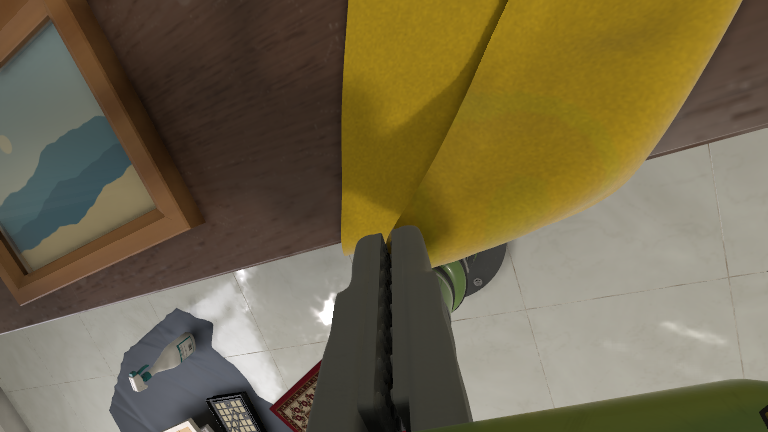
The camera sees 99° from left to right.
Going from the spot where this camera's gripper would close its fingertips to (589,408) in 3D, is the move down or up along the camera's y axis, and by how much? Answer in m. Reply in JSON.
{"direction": "down", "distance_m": 0.017}

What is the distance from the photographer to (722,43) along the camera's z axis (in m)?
0.145

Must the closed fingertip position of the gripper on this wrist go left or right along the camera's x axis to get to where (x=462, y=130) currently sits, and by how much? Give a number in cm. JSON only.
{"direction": "right", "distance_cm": 3.2}

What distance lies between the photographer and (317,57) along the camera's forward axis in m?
0.192

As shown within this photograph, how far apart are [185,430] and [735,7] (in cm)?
204.8

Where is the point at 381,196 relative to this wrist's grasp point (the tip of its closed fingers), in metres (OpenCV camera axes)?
(-0.006, -0.019, 0.056)

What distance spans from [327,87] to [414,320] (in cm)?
16.1

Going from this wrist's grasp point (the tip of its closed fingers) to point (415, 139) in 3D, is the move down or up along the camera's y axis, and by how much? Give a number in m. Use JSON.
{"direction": "up", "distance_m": 0.051}

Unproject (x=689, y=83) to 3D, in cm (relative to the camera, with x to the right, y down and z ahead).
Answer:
(12.3, -5.3, 13.2)

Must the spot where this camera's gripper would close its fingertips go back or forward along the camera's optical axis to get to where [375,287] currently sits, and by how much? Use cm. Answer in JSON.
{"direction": "back", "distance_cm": 5.1}

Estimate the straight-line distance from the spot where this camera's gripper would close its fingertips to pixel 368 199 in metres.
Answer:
0.062

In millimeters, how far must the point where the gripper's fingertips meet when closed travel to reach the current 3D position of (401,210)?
55

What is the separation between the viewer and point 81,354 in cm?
173.7

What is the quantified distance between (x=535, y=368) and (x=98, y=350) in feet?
6.788

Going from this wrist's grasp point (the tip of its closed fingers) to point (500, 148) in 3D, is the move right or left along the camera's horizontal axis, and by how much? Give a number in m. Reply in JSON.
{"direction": "right", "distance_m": 0.049}

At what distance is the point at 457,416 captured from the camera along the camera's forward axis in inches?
2.18

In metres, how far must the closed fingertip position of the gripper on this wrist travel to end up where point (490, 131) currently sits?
0.064

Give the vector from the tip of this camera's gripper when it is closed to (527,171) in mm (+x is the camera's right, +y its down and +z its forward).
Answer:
(59, -27, -1)

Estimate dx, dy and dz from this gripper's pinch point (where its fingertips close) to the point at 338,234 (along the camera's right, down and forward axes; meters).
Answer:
(-0.035, 0.005, 0.076)

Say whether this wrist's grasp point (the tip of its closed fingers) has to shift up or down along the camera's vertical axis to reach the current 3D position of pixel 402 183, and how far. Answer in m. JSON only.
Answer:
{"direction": "up", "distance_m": 0.027}
